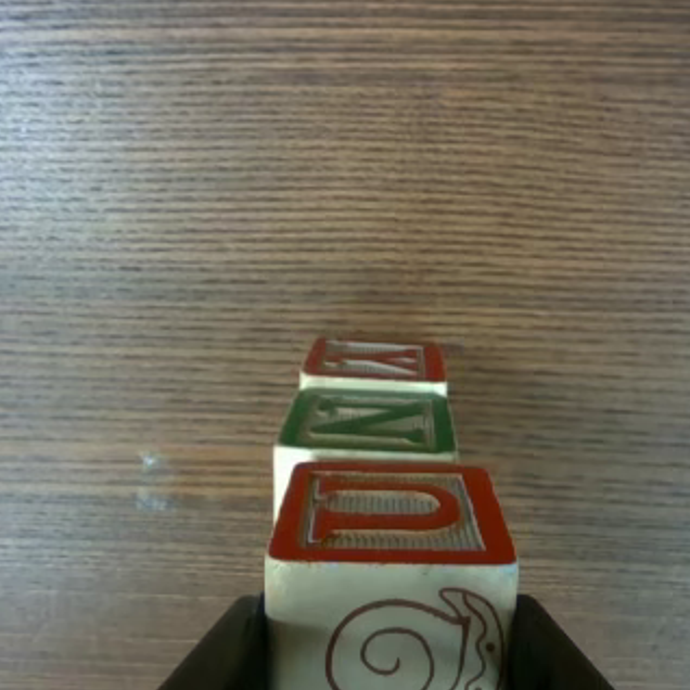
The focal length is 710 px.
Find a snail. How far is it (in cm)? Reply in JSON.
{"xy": [411, 652], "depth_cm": 8.3}
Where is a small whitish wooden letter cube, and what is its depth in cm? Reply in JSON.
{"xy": [391, 571], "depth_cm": 8.1}
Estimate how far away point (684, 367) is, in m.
0.172
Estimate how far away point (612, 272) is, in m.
0.165
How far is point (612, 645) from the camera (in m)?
0.197
